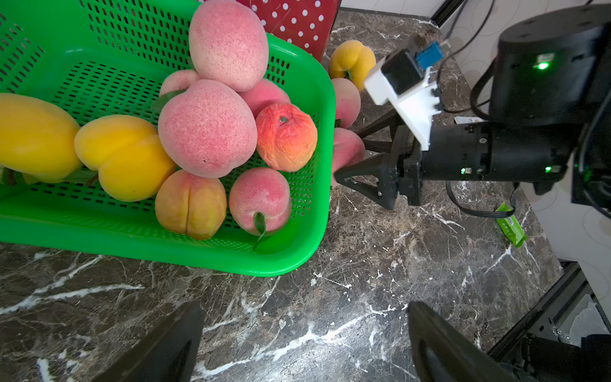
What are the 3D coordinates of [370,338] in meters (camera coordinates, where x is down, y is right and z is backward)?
(0.200, 0.097, -0.309)

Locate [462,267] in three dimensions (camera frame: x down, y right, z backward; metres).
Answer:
(0.137, 0.302, -0.404)

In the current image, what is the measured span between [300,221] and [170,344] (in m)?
0.17

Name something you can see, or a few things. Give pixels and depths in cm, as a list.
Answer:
- green basket (291,258): 20.4 cm

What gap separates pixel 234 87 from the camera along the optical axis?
227mm

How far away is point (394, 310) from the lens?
333mm

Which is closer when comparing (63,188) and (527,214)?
(63,188)

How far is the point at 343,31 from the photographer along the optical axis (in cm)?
48.0

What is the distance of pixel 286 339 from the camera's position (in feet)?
0.89

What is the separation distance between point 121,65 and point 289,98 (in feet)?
0.76

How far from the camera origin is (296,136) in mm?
224

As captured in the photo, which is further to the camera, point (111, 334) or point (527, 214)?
point (527, 214)

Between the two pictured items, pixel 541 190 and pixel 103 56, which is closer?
pixel 541 190

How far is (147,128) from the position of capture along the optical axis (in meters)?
0.22

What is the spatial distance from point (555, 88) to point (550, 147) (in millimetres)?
57

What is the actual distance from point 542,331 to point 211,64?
2.260ft

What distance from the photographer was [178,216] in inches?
8.30

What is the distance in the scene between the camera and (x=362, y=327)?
309 mm
